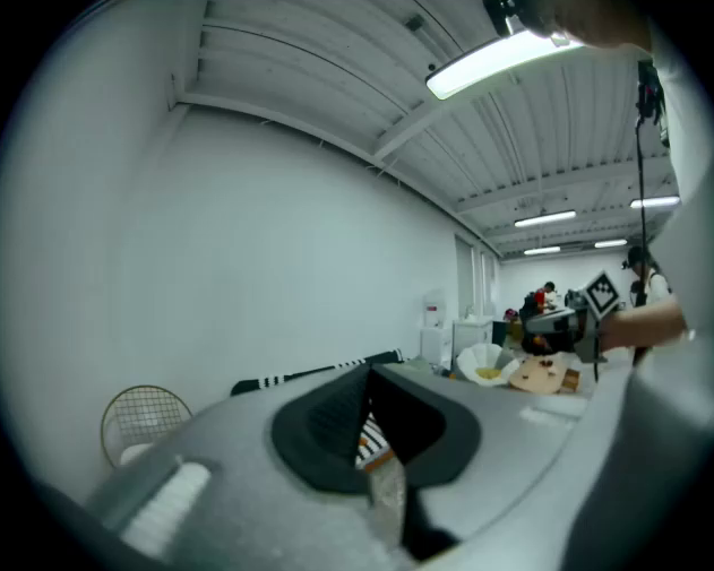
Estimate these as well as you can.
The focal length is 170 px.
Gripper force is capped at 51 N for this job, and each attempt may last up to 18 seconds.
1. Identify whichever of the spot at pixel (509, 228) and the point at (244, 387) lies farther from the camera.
For the spot at pixel (509, 228) versus the point at (244, 387), the deeper object is the spot at pixel (509, 228).
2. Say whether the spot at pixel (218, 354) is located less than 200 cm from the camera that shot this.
yes
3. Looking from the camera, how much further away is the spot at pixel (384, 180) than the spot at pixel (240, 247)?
Along the viewing axis, the spot at pixel (384, 180) lies beyond the spot at pixel (240, 247) by 98 cm.
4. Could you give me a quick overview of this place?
It is a bright room with plain white walls and a white beamed ceiling fitted with long lights. A large grey surface fills the foreground, with a black gripper over it. Further back on the right there are people and some white furniture along the wall.
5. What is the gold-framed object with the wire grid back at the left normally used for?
It looks like a chair, which is normally used for sitting on.
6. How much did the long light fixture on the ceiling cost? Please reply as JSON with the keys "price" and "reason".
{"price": null, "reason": "The photo does not show what the light fixture cost."}
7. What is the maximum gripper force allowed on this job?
The gripper force is capped at 51 N.
